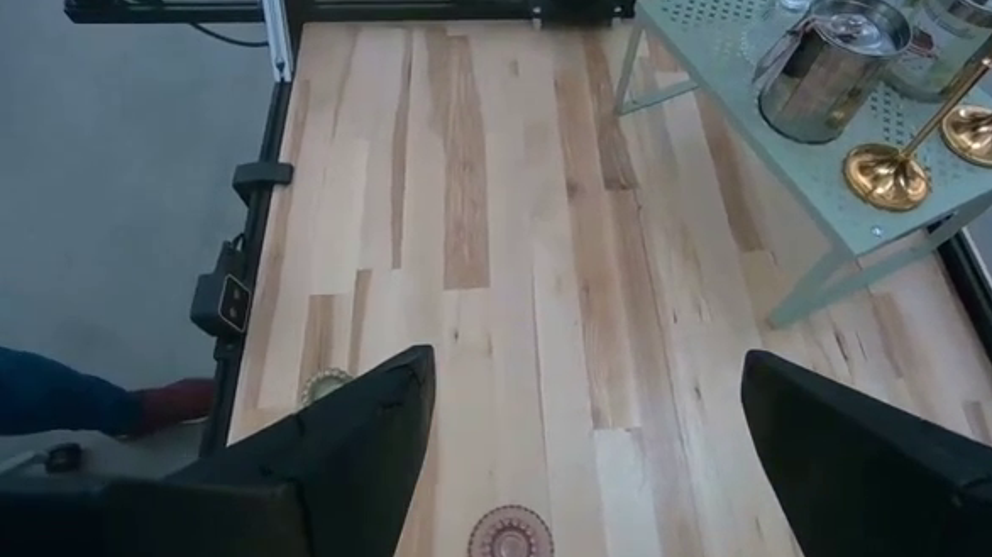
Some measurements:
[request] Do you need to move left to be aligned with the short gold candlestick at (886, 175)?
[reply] no
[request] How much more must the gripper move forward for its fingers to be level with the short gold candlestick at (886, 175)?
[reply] 0.336 meters
